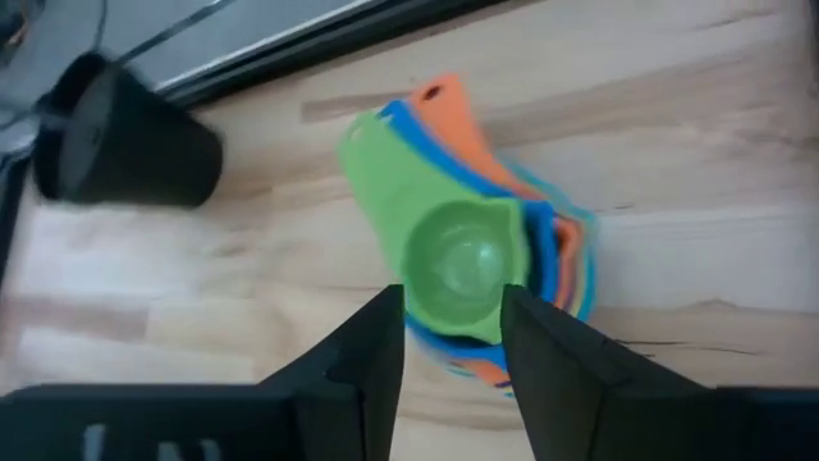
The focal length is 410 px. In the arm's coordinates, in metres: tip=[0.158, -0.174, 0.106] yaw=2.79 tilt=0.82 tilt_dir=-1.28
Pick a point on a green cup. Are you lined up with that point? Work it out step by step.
Green cup: at (447, 250)
Spot straight below the gripper: (559, 322)
Offset right in the image ≈ -0.028 m
Offset up in the image ≈ 0.028 m
Image right, in the arm's axes = (cos(yaw), sin(yaw)) = (cos(2.79), sin(2.79)) = (-0.939, 0.344)
Image up, in the arm's axes = (-sin(yaw), cos(yaw)) = (-0.344, -0.939)
Move = offset right × image right + offset up × image up = -0.028 × (-0.939, 0.344) + 0.028 × (-0.344, -0.939) = (0.017, -0.036) m
Goal = tip + move = (0.158, -0.174) + (0.017, -0.036) = (0.175, -0.210) m
Distance to move = √(0.017² + (-0.036)²) = 0.040 m
Lined up (within 0.02 m)? 0.040 ≥ 0.02, so no
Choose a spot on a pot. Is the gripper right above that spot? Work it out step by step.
Pot: at (122, 141)
Spot straight below the gripper: (559, 322)
Offset right in the image ≈ -0.259 m
Offset up in the image ≈ 0.123 m
Image right, in the arm's axes = (cos(yaw), sin(yaw)) = (cos(2.79), sin(2.79)) = (-0.939, 0.344)
Image up, in the arm's axes = (-sin(yaw), cos(yaw)) = (-0.344, -0.939)
Move = offset right × image right + offset up × image up = -0.259 × (-0.939, 0.344) + 0.123 × (-0.344, -0.939) = (0.201, -0.205) m
Goal = tip + move = (0.158, -0.174) + (0.201, -0.205) = (0.359, -0.379) m
Distance to move = √(0.201² + (-0.205)²) = 0.287 m
Lined up (within 0.02 m)? 0.287 ≥ 0.02, so no
